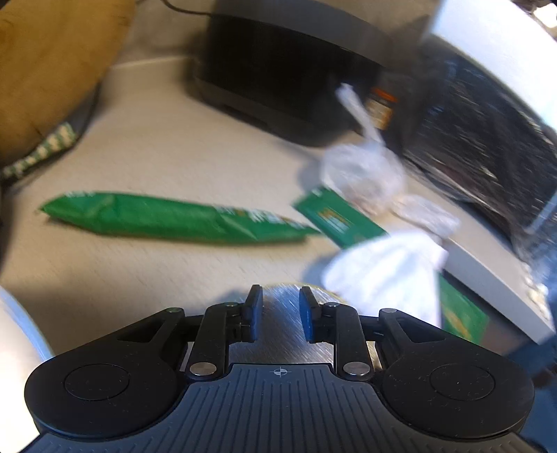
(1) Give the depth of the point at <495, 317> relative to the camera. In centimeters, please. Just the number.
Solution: 37.0
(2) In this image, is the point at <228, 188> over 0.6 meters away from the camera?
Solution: No.
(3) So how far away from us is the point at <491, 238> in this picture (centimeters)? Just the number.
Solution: 42.0
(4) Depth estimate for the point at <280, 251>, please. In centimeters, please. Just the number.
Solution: 22.9
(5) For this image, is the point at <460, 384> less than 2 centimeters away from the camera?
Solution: No.
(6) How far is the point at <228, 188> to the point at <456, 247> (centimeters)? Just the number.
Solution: 35.0
